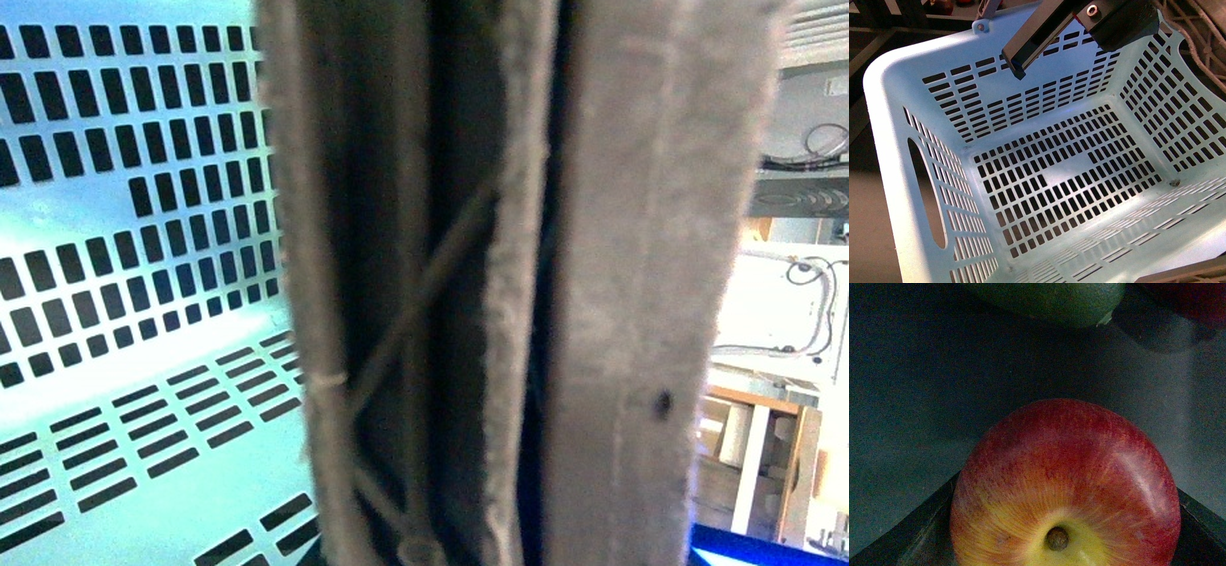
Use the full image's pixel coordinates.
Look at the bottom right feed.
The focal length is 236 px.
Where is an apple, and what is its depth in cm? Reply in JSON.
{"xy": [1066, 482], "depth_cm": 6.0}
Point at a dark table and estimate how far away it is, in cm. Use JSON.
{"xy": [919, 400], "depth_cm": 12.8}
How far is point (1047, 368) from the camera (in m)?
0.13
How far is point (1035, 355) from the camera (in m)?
0.13
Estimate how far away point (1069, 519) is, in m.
0.06
